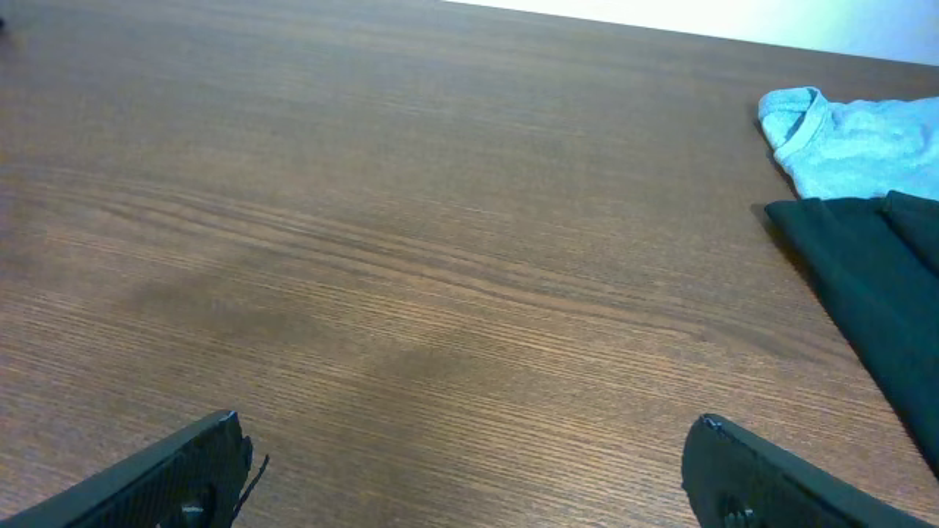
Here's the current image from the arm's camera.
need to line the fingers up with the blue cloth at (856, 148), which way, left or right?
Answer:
right
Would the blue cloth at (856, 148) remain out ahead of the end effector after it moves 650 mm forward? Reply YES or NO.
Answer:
NO
